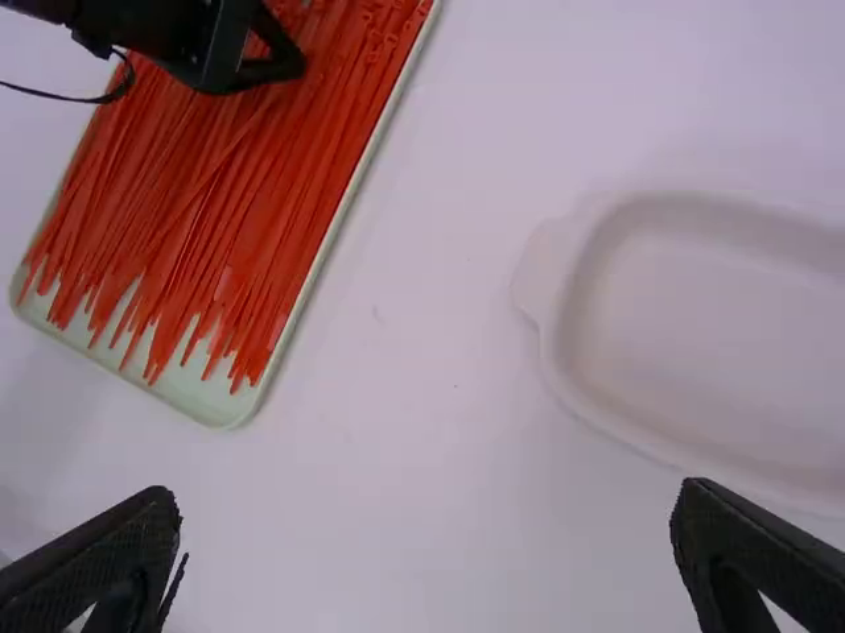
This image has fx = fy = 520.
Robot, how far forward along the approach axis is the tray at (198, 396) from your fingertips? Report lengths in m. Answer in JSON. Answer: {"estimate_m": 0.244}
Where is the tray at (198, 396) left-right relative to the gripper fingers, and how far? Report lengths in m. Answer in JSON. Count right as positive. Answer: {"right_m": -0.166}
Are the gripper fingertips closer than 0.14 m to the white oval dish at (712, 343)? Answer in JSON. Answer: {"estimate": false}
